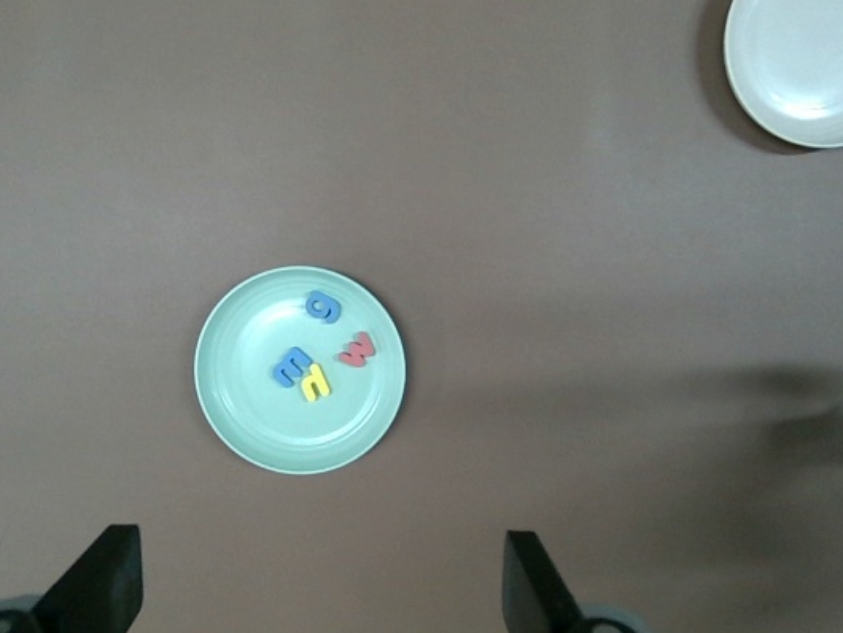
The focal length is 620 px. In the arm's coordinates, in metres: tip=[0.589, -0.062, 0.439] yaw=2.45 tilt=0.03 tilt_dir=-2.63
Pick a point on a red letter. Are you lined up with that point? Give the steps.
Red letter: at (358, 350)
Going straight down, the gripper lands at: (348, 364)
Offset right in the image ≈ 0.011 m
Offset up in the image ≈ 0.014 m
Image right, in the arm's axes = (cos(yaw), sin(yaw)) = (cos(2.45), sin(2.45)) = (-0.770, 0.638)
Image up, in the arm's axes = (-sin(yaw), cos(yaw)) = (-0.638, -0.770)
Move = offset right · image right + offset up · image up = 0.011 · (-0.770, 0.638) + 0.014 · (-0.638, -0.770) = (-0.017, -0.004) m
Goal = tip + move = (0.589, -0.062) + (-0.017, -0.004) = (0.572, -0.066) m
Distance to move = √((-0.017)² + (-0.004)²) = 0.017 m
Lined up (within 0.02 m)? 0.017 < 0.02, so yes
